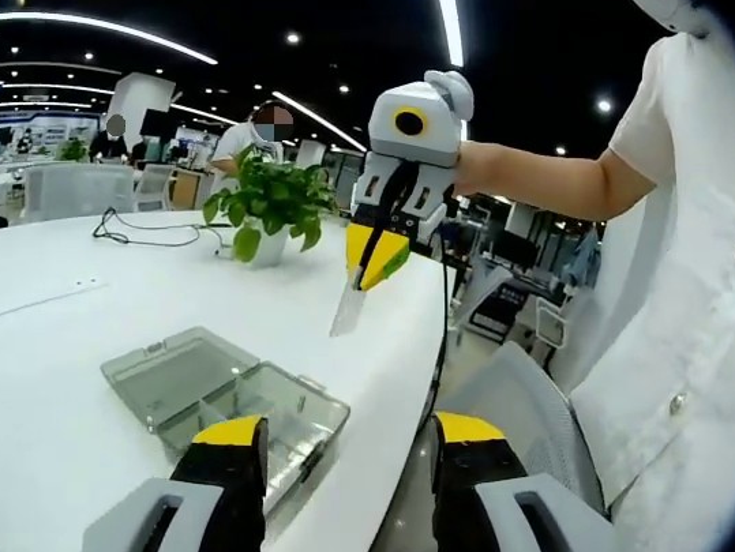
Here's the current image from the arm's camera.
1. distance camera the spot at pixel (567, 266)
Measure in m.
2.33
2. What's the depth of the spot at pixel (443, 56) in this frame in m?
2.66
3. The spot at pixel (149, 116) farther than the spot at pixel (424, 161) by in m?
2.13
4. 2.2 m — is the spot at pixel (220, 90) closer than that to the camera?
No.
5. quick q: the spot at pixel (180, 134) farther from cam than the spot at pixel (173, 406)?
Yes.
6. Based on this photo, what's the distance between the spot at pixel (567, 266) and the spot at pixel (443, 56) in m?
2.76
